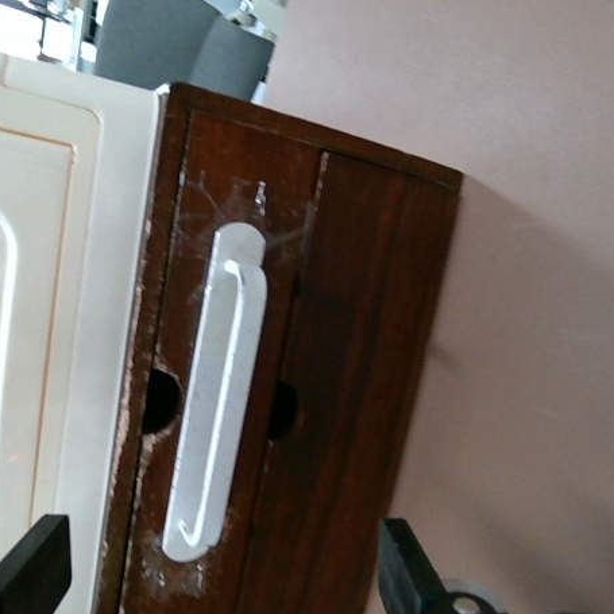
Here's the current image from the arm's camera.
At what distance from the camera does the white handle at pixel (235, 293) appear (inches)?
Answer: Roughly 11.7 in
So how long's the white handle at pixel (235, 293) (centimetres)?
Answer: Roughly 21.1 cm
